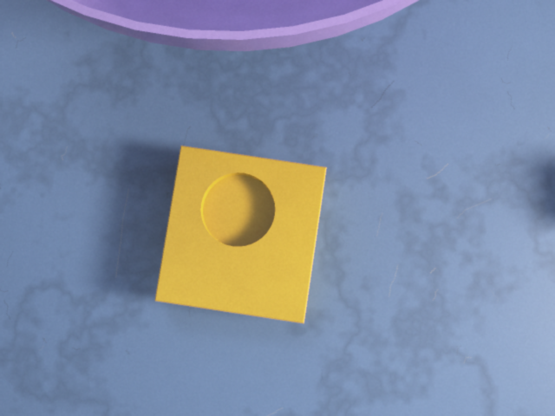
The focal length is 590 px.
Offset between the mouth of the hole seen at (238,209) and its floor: 0.7 centimetres
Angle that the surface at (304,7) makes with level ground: 53°
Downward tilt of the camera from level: 85°
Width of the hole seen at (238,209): 3.2 centimetres
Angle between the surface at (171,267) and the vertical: 90°
